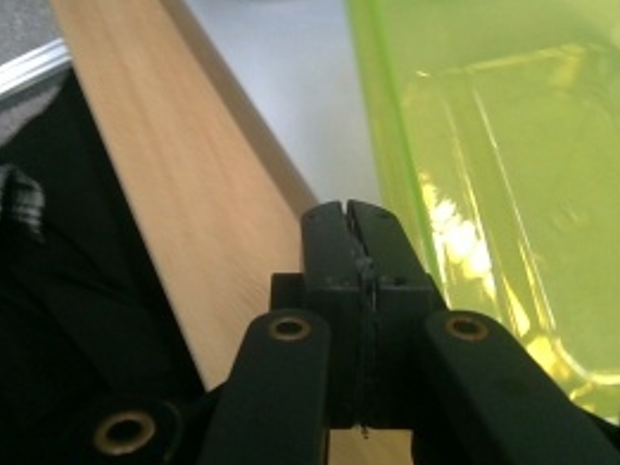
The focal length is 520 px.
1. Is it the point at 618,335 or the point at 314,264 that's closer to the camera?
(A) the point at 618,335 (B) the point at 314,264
B
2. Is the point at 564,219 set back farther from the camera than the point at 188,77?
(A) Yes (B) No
B
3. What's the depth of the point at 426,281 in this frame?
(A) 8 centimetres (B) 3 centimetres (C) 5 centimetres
A
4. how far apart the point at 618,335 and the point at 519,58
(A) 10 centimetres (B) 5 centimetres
A
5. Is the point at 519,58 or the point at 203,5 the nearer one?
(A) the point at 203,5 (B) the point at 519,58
B
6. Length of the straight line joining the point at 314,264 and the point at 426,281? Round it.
2 centimetres.
